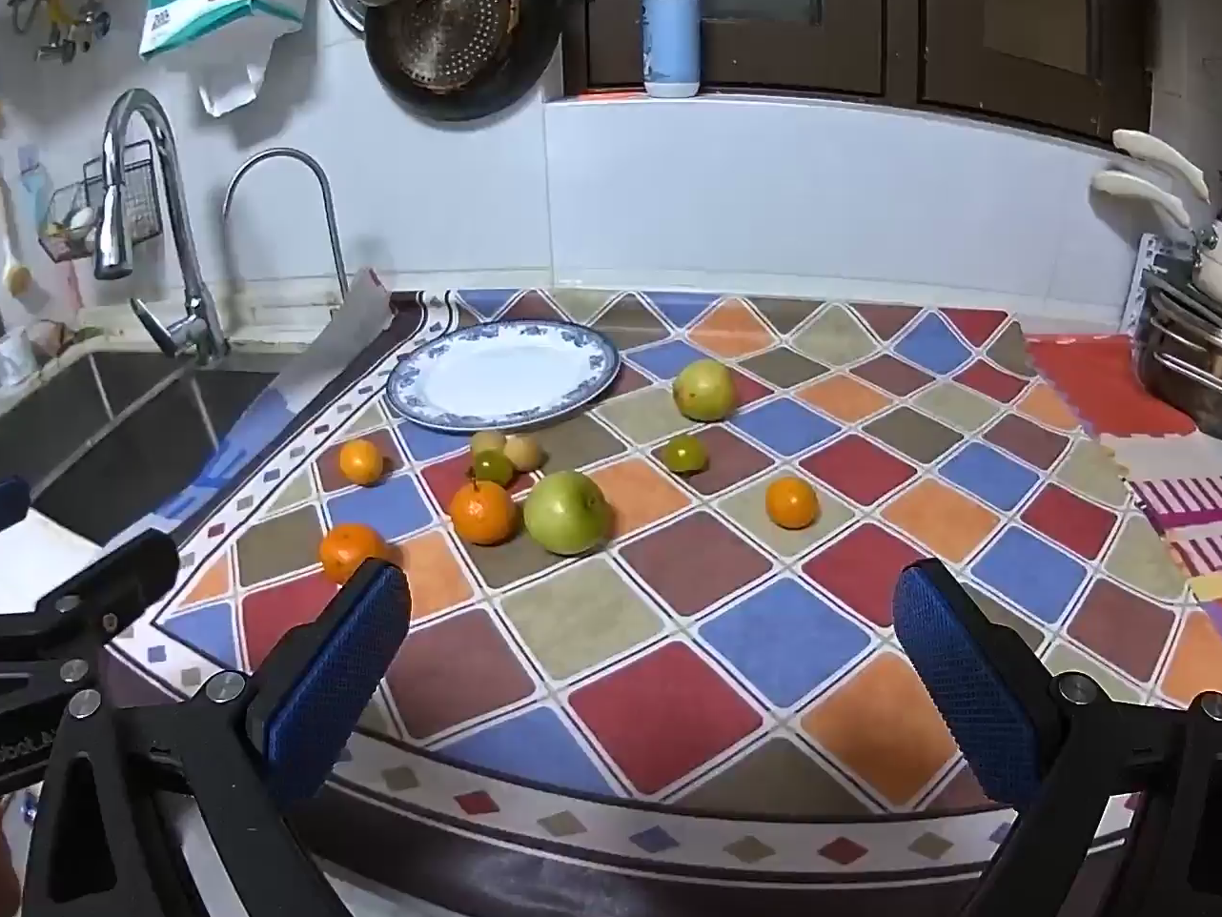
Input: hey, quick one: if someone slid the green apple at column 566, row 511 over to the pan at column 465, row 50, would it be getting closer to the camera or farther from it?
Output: farther
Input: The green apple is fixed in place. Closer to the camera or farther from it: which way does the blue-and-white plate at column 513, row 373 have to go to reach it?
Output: closer
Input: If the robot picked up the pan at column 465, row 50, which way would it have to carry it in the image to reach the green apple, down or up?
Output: down
